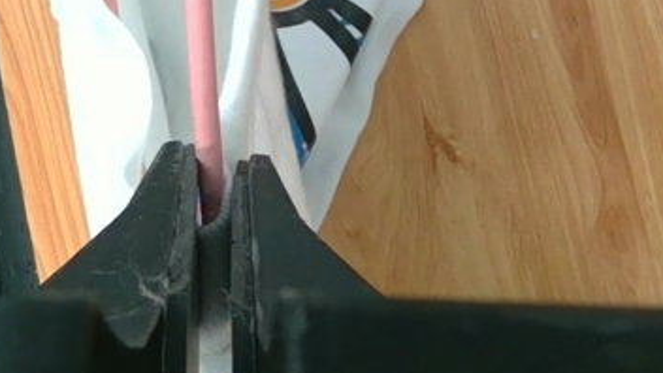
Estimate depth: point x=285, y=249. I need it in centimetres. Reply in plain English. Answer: Looking through the camera, point x=285, y=249 is about 9.9 cm away.
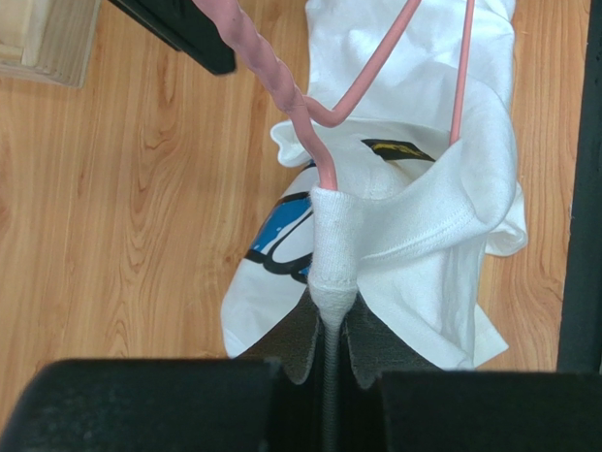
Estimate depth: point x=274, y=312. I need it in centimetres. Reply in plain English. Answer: Looking through the camera, point x=274, y=312 is about 29.6 cm away.
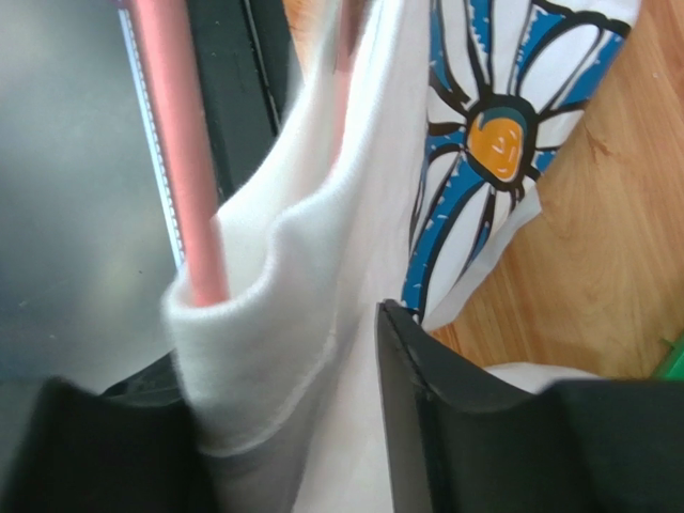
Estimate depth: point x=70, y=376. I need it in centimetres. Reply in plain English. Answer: Looking through the camera, point x=70, y=376 is about 47.9 cm away.
